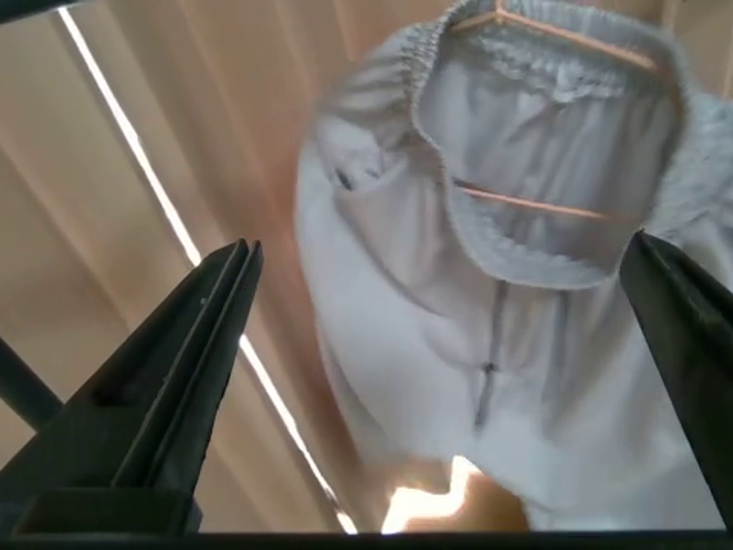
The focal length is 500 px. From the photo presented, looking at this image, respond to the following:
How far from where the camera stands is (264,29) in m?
0.443

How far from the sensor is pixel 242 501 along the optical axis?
0.743m

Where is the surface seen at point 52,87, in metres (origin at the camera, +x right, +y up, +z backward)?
(-0.244, 0.146, -0.404)

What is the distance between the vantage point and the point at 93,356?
1.761 feet

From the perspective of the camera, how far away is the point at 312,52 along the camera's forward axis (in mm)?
467

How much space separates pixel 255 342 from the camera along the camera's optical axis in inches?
23.83

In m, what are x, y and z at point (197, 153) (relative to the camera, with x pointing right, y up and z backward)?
(-0.155, 0.113, -0.471)

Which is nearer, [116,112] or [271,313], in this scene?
[116,112]

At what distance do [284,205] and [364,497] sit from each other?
0.565 metres

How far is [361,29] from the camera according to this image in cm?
47.6

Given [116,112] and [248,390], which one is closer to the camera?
[116,112]

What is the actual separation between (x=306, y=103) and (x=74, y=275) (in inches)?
10.76

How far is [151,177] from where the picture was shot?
0.464 metres

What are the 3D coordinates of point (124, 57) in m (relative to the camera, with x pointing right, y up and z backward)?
(-0.194, 0.176, -0.413)

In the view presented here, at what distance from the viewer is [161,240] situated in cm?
49.6

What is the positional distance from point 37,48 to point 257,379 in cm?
39.6

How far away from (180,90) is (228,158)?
7.1cm

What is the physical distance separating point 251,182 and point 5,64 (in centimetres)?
20.4

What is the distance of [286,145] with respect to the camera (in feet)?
1.644
